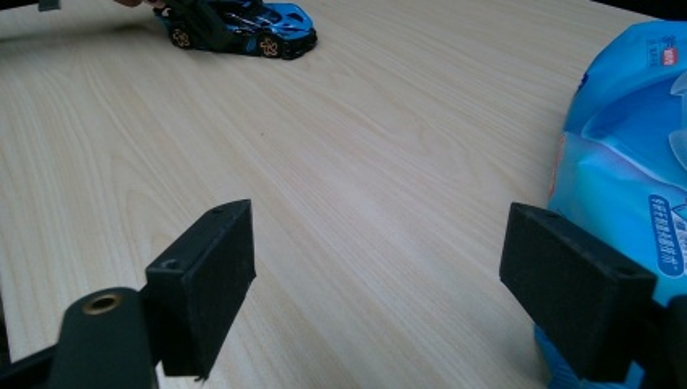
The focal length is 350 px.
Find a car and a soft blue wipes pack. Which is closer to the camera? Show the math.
Car: pixel (266, 28), depth ~ 31.7 cm
Soft blue wipes pack: pixel (619, 185), depth ~ 13.7 cm
Compare the depths: 13.7 < 31.7
Closer to the camera: soft blue wipes pack
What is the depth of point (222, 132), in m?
0.250
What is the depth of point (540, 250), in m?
0.084
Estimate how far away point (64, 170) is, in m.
0.224
